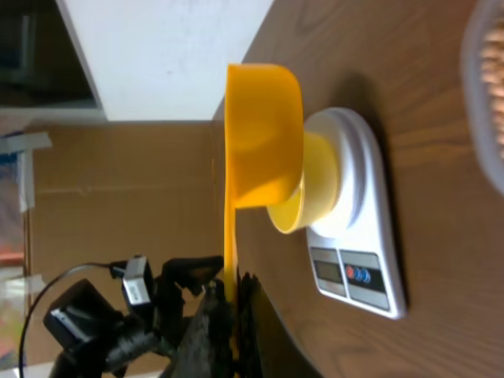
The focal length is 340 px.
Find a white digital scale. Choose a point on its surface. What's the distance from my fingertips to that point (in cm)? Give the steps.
Where the fingertips would meet: at (224, 311), depth ≈ 9.5 cm
White digital scale: at (350, 241), depth ≈ 35.8 cm
Ahead = object depth - fingertip depth = 35.8 - 9.5 = 26.3 cm
Right of the fingertips ≈ 13.2 cm
Down from the fingertips ≈ 2.3 cm
Total distance = sqrt(ahead^2 + right^2 + down^2) = sqrt(26.3^2 + 13.2^2 + 2.3^2) = 29.5 cm
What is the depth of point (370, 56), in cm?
34.6
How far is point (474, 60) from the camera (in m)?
0.162
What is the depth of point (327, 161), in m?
0.340
